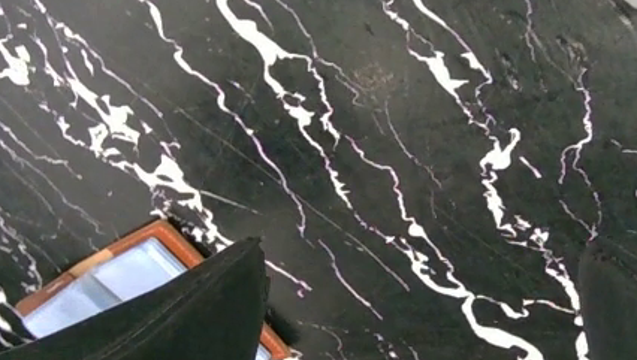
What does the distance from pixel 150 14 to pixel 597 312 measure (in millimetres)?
209

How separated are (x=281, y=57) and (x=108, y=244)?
187 millimetres

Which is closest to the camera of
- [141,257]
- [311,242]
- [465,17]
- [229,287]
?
[229,287]

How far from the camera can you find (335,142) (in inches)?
10.51

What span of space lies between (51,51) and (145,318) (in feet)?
0.777

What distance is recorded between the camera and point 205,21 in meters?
0.258

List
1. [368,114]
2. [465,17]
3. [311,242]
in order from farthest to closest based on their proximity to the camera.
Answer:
[311,242] > [368,114] > [465,17]

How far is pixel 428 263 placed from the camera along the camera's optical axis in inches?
11.30

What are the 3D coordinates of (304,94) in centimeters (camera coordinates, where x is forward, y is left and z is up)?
(25.9, 0.5, 3.4)

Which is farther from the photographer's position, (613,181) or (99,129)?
(99,129)

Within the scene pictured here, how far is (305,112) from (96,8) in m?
0.095

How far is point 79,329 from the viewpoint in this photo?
0.098 meters

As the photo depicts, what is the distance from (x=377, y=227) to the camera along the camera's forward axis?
0.287m

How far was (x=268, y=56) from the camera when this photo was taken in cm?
25.5

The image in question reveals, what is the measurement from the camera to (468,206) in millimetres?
257

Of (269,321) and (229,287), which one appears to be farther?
(269,321)

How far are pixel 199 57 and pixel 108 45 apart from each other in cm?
4.4

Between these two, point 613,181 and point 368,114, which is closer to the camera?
point 613,181

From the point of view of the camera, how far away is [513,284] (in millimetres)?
273

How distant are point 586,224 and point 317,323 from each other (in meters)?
0.164

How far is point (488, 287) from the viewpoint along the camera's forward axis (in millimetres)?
281

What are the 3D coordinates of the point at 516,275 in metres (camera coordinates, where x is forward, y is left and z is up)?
(0.269, -0.085, -0.041)

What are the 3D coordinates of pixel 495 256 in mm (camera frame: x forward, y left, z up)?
(267, -75, -32)
